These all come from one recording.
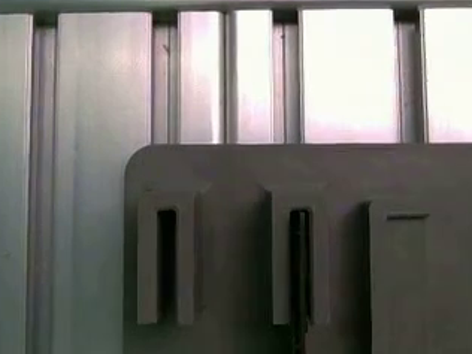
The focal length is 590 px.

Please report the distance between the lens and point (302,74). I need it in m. Approximately 0.187 meters.
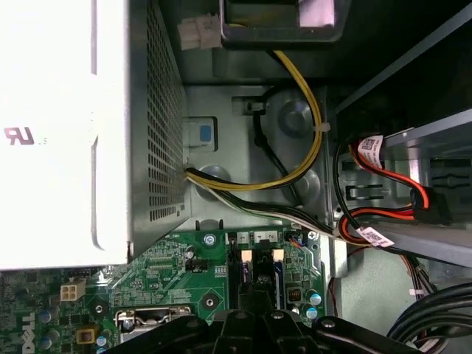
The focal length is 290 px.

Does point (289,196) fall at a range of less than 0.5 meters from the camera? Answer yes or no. Yes.
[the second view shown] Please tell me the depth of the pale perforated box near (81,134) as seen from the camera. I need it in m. Approximately 0.065 meters.
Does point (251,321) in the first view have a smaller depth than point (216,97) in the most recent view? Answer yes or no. Yes.
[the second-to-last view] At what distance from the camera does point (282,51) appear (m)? Approximately 0.189 meters.
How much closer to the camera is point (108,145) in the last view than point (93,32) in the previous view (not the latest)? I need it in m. 0.123 meters.
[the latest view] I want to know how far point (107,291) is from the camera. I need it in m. Approximately 0.199 meters.
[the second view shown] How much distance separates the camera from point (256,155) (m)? Approximately 0.222 meters.
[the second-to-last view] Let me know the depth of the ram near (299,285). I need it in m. Approximately 0.165 meters.
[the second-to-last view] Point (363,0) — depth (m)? Approximately 0.187 meters.
